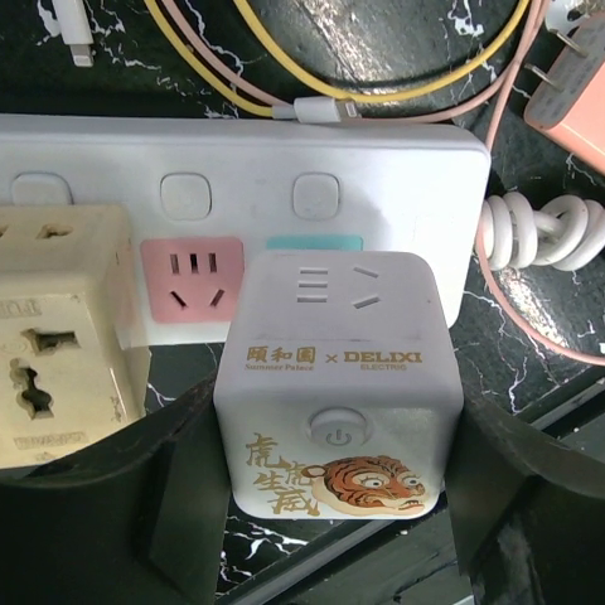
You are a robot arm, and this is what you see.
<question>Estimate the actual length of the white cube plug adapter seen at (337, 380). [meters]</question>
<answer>0.073 meters or so.</answer>
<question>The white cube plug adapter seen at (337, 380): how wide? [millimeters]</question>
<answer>Around 52 millimeters across.</answer>
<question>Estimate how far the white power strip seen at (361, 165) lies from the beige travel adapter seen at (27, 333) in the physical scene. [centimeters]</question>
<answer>My estimate is 10.7 centimeters.</answer>
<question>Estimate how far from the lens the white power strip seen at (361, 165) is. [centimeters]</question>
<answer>The white power strip seen at (361, 165) sits about 16.1 centimeters away.</answer>
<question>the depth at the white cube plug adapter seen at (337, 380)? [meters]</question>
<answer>Maybe 0.105 meters.</answer>
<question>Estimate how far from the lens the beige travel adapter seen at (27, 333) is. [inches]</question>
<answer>4.8 inches, roughly.</answer>
